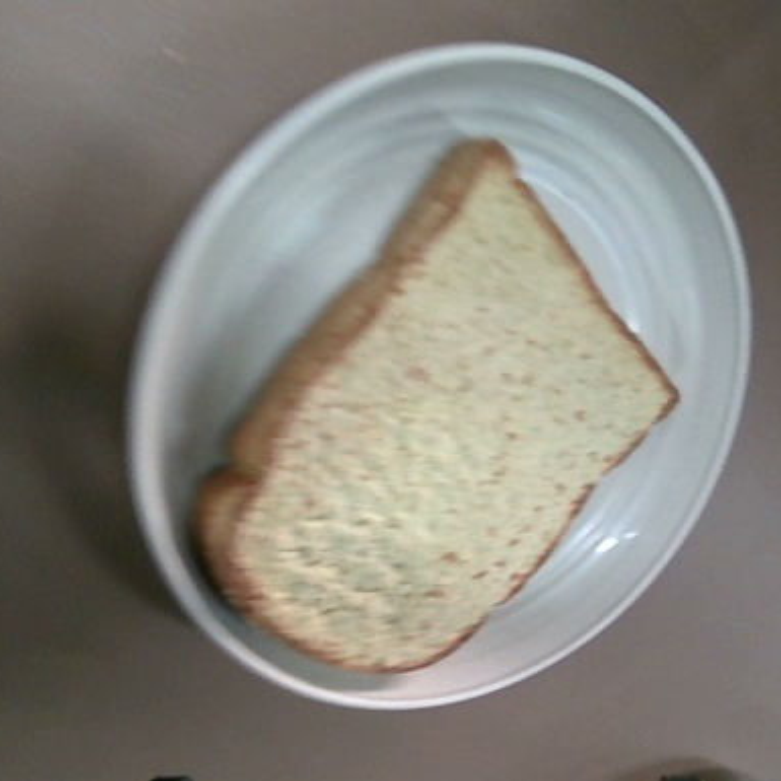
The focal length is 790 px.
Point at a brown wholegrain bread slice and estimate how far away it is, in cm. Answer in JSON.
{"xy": [416, 457], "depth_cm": 23.8}
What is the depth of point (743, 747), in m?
0.44
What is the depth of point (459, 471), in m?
0.25
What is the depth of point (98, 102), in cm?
17.7
